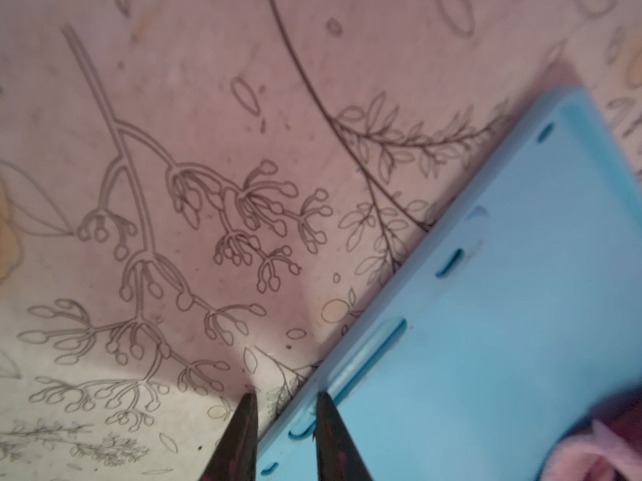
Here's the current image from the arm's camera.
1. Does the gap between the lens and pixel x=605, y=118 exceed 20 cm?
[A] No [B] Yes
[A] No
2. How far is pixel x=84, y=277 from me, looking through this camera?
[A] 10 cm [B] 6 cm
[B] 6 cm
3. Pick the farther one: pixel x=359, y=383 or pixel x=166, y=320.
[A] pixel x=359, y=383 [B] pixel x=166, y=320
[A] pixel x=359, y=383
